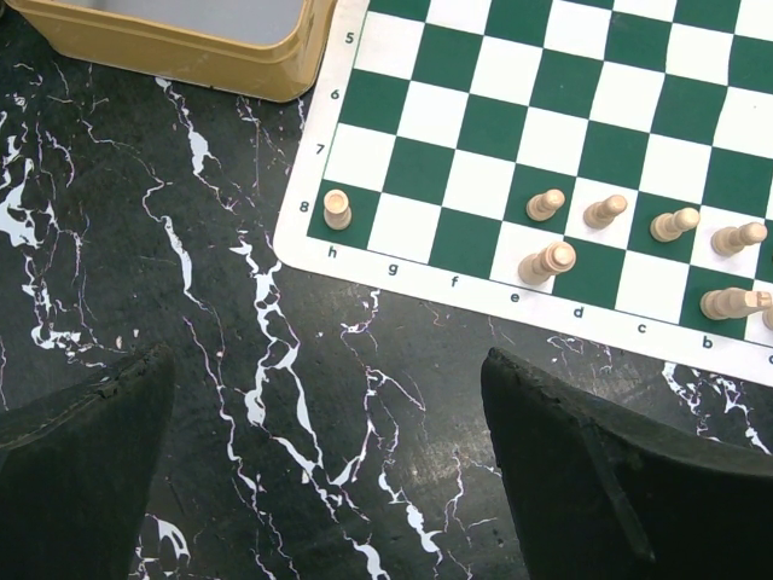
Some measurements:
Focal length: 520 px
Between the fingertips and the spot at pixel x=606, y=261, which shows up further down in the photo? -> The fingertips.
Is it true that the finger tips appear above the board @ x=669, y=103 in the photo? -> No.
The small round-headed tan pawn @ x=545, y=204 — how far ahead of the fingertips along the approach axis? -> 14 centimetres.
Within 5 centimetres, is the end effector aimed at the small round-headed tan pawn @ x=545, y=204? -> No.
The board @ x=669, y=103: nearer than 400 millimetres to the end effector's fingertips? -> Yes.
